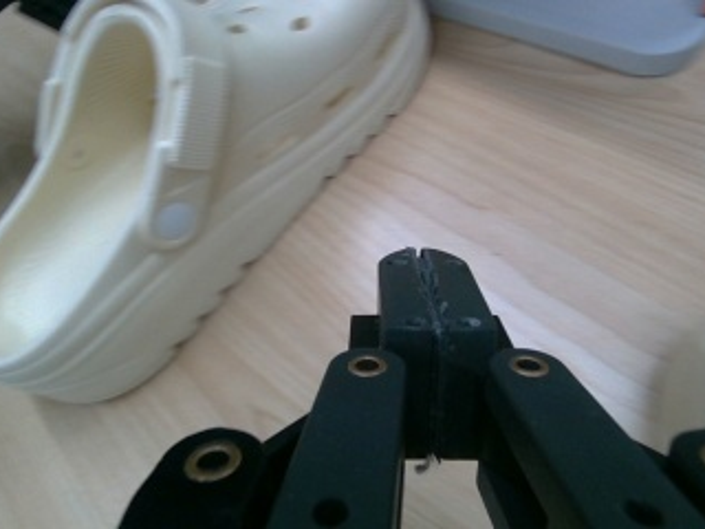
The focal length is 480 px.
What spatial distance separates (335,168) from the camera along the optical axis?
237 mm

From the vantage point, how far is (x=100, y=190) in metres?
0.23

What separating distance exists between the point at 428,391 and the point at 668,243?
5.80 inches

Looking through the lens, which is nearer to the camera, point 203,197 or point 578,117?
point 203,197

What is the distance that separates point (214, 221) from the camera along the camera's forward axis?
200 mm

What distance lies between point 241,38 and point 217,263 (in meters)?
0.09

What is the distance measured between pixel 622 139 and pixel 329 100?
13.1 centimetres

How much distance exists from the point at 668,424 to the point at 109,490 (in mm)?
213

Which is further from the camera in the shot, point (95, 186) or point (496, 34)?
point (496, 34)

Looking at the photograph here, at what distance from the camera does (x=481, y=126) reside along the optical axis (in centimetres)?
22.8

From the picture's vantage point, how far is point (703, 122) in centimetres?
19.5

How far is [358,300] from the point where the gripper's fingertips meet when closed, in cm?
9.7

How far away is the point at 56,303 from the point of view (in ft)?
0.69

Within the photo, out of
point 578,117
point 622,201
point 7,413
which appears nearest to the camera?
point 622,201

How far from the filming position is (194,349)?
220 mm

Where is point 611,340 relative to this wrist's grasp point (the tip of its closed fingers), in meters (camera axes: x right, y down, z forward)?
(0.079, 0.021, 0.058)

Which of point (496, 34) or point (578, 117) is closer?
point (578, 117)

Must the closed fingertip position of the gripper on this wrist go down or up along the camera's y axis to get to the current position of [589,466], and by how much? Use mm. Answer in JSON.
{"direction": "down", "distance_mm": 17}

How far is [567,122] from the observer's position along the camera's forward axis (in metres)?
0.21

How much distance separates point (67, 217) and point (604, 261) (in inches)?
9.15

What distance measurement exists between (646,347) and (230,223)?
0.554ft

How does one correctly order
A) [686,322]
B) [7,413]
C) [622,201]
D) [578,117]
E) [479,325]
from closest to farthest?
[479,325] < [686,322] < [622,201] < [578,117] < [7,413]

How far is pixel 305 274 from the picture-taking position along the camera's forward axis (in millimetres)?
220

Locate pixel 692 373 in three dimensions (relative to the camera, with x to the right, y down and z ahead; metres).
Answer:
(0.104, 0.033, 0.140)

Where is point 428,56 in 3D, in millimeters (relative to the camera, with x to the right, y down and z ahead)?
(41, -112, 255)

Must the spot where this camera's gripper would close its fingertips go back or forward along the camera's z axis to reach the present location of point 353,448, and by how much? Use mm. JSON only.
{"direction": "back", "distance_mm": 54}

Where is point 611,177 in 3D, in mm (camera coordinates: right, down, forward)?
(110, -37, 197)
